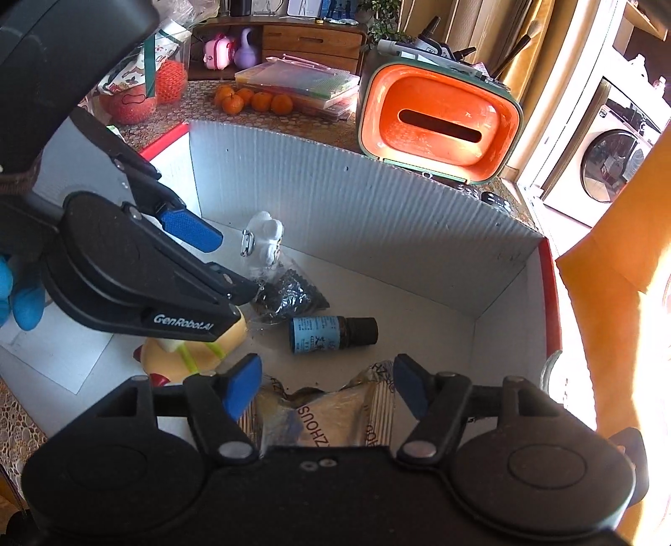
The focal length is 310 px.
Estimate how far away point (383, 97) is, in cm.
28.8
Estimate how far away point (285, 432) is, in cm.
14.9
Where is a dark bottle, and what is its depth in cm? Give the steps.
Position in the image: (310, 334)
Edge pixels: (289, 335), (377, 329)
Size in pixels = √((377 − 289)² + (335 − 329)²) = 88 px
Real size ≈ 6.2 cm
Distance from the camera = focal length × real size / size in pixels = 310 × 6.2 / 88 = 21.8 cm
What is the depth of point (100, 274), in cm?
6.9
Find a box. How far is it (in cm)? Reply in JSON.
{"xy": [455, 281], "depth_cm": 23.3}
